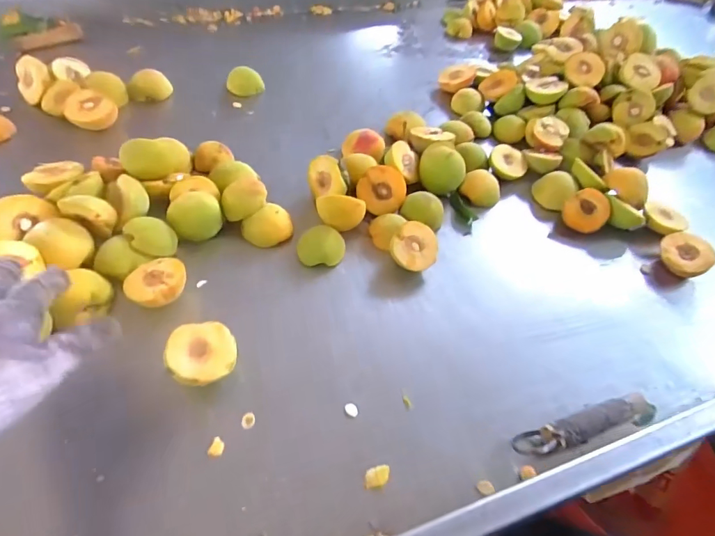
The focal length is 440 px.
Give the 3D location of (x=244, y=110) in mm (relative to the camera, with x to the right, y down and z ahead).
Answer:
(-187, -263, 741)

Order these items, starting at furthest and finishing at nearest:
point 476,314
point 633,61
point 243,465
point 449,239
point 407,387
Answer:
point 633,61
point 449,239
point 476,314
point 407,387
point 243,465

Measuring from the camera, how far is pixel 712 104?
0.72 m

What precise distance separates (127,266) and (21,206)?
0.446 feet

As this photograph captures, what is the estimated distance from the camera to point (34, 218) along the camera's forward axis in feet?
1.66

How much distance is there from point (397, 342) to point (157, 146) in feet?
1.23

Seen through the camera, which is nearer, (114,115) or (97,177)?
(97,177)

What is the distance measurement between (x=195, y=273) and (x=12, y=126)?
0.40 m

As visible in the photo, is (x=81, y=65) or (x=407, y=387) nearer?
(x=407, y=387)

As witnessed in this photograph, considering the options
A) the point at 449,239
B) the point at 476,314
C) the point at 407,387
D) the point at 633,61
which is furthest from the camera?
the point at 633,61

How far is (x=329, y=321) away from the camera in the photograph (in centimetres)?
48.6

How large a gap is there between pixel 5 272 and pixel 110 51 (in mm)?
609

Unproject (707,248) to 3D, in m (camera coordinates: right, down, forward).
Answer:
(0.429, -0.023, 0.527)

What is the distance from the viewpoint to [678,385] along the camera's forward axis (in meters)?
0.46

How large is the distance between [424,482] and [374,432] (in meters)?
0.06

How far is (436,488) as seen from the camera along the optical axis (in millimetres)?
384

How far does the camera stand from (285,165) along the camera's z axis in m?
0.66

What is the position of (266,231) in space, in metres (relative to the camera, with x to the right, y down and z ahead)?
(-0.111, -0.045, 0.543)

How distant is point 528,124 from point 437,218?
26.9cm

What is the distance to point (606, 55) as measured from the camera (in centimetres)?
73.8

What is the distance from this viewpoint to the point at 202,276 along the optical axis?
1.682 ft

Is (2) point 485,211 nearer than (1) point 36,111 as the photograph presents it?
Yes

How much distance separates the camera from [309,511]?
36.3cm
